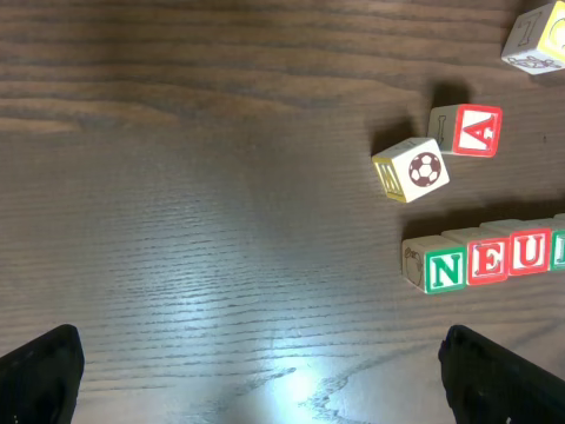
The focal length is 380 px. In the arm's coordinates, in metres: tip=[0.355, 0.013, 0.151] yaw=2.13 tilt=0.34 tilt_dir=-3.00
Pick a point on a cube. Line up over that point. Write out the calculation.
Cube: pixel (550, 34)
Where the gripper would land: (221, 228)
Error right in the picture ~ 0.195 m
Error up in the picture ~ 0.122 m
Picture right, in the arm's axes = (cos(yaw), sin(yaw)) = (cos(2.13), sin(2.13)) = (-0.531, 0.848)
Picture up, in the arm's axes = (-sin(yaw), cos(yaw)) = (-0.848, -0.531)
Move = error right * picture right + error up * picture up = 0.195 * (-0.531, 0.848) + 0.122 * (-0.848, -0.531) = (-0.207, 0.101) m
Goal = tip + move = (0.355, 0.013) + (-0.207, 0.101) = (0.148, 0.114) m
Length of the move = sqrt((-0.207)**2 + 0.101**2) = 0.230 m
Lined up before moving (within 0.02 m)? 0.230 >= 0.02, so no
